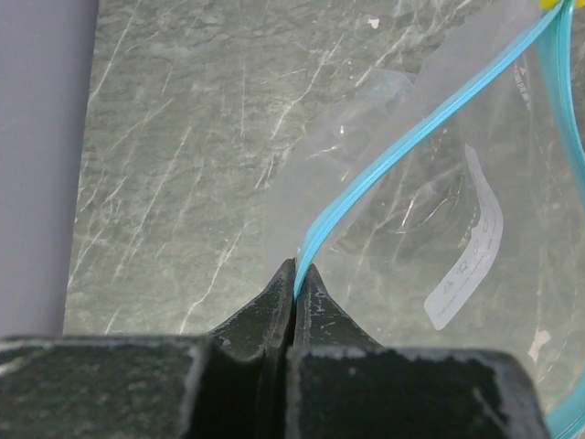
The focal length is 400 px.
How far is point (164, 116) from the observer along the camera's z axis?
45.1 centimetres

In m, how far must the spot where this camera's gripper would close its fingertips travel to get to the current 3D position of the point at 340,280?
0.259

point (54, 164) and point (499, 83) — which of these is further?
point (54, 164)

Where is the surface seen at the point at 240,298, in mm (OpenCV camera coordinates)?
(-54, 84, 421)

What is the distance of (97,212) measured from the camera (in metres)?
0.462

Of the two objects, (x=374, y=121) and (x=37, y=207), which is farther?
(x=37, y=207)

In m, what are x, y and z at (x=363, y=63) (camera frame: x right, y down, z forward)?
(0.074, -0.162, 0.407)

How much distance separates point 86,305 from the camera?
45.9 cm

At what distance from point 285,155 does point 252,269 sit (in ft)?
0.412

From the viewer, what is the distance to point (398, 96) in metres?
0.399

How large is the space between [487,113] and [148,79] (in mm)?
369

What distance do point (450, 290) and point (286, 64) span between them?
0.289 meters

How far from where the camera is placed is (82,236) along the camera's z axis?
46.5cm

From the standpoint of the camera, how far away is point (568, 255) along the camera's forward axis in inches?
14.03

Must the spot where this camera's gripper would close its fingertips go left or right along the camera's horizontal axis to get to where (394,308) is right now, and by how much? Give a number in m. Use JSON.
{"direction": "right", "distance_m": 0.098}

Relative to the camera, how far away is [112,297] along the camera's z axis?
0.453 metres

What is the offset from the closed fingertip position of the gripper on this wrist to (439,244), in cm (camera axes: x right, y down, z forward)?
(14.2, 0.6, 23.3)

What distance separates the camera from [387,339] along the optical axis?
38.8 centimetres

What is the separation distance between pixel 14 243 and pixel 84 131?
0.472 ft

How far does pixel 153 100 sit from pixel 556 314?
0.475m

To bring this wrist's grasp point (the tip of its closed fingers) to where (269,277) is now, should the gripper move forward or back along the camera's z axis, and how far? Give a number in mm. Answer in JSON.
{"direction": "forward", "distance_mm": 267}

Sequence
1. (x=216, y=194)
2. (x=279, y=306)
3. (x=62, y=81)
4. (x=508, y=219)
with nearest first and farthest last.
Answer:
(x=279, y=306), (x=508, y=219), (x=216, y=194), (x=62, y=81)

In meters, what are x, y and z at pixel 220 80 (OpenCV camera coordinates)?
(-0.078, -0.153, 0.439)

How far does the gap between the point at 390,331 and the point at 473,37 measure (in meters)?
0.306

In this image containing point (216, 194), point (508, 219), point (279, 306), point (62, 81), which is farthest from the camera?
point (62, 81)

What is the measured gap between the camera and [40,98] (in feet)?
1.433

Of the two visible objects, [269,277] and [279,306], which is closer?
[279,306]
